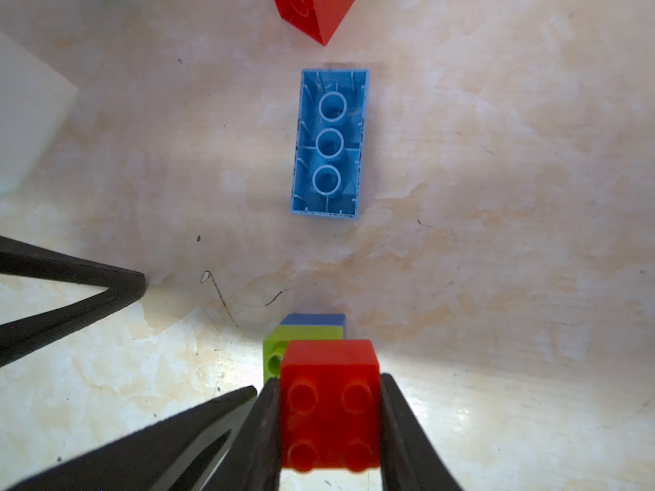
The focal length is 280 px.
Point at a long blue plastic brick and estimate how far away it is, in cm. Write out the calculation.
Location: (334, 91)
Edges: (296, 139), (363, 144)
Apparent size = sqrt((363 - 296)^2 + (144 - 139)^2) = 67 px
Physical size ≈ 3.2 cm
Distance from the camera = focal length * physical size / apparent size = 280 * 3.2 / 67 = 13.4 cm
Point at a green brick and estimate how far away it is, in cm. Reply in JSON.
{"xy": [279, 338], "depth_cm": 11.8}
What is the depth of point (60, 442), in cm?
17.1
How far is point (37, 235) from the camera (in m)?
0.177
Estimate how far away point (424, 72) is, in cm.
14.5
